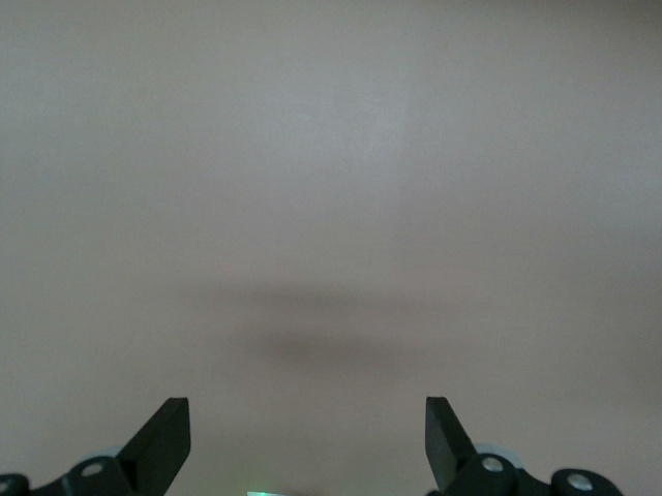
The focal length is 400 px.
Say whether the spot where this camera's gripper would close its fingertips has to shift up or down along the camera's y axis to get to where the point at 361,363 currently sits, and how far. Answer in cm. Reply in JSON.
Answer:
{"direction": "down", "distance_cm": 11.6}

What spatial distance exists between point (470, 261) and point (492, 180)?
0.13 metres

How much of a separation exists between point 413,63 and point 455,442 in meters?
0.57

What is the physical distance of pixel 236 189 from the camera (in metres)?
0.61

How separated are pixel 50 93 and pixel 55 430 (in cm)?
54.4

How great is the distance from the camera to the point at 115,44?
1.891ft

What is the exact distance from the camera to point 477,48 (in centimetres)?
57.2

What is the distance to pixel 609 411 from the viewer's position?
0.66 meters

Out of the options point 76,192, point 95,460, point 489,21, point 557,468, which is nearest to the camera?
point 95,460

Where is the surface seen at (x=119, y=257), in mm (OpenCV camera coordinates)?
(-336, 8, 624)

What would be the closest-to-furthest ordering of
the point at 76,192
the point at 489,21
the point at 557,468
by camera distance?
the point at 489,21, the point at 76,192, the point at 557,468

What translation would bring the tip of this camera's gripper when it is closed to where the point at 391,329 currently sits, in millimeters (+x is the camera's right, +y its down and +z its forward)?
(101, 59, 472)

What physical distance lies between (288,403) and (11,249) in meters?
0.50

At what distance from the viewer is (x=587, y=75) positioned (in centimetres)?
57.7

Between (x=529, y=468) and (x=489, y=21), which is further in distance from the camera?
(x=529, y=468)

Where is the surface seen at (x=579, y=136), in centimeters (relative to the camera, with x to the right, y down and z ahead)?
(36.4, -17.2, 59.0)

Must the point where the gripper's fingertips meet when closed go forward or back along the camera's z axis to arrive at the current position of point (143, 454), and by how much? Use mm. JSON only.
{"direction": "back", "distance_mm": 50}

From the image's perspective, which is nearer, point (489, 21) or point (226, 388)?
point (489, 21)

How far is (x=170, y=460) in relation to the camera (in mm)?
134

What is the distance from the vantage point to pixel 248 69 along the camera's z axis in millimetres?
580

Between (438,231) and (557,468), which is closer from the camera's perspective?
(438,231)

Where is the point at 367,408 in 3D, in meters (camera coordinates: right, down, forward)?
(0.055, 0.257, 0.657)

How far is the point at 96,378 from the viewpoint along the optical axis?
0.66m

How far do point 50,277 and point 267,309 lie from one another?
34.8 cm

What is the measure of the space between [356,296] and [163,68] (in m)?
0.44

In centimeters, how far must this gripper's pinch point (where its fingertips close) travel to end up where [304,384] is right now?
51.3

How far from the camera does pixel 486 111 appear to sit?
0.58 m
